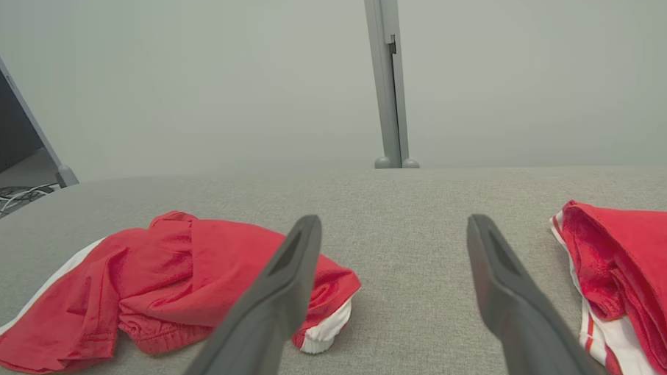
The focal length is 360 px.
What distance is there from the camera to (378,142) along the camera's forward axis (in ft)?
2.730

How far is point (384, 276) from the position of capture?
12.30 inches

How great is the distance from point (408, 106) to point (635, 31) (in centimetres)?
42.3

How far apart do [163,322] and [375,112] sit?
2.016ft

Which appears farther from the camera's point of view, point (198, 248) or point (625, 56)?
point (625, 56)

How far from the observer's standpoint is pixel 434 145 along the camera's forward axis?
77.6cm

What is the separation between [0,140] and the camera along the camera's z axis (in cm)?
210.7

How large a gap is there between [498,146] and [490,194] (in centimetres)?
37.9

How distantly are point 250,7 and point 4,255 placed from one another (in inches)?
22.63

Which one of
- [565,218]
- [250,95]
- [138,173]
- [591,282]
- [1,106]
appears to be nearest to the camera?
[591,282]

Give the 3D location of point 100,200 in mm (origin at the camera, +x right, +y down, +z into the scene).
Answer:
(-341, 19, 581)

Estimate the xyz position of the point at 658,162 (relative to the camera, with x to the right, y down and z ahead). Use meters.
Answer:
(0.646, -0.050, 0.631)

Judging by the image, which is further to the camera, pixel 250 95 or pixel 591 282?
pixel 250 95

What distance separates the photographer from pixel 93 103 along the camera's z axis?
1.022 m

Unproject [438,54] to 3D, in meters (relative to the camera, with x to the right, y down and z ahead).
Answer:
(0.200, -0.257, 0.676)

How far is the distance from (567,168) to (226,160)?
2.638 feet

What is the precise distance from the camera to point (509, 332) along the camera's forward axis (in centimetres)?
7.2

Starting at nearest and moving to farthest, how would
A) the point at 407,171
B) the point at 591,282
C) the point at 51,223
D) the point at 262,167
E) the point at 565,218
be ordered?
the point at 591,282 < the point at 565,218 < the point at 407,171 < the point at 51,223 < the point at 262,167

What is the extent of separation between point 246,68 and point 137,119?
1.191ft

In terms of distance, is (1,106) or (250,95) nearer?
(250,95)

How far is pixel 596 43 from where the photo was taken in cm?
57.7

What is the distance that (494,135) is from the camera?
720mm

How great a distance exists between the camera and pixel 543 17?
0.586m
